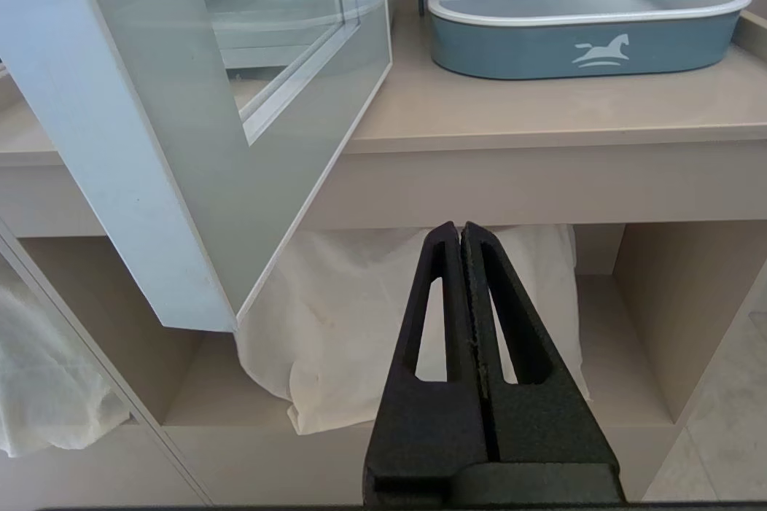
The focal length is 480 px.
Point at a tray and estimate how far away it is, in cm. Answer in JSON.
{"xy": [579, 33], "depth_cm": 46.0}
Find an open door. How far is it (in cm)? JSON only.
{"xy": [171, 146], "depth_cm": 16.2}
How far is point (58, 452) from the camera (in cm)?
81.4
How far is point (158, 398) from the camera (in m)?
0.752
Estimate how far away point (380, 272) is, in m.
0.648
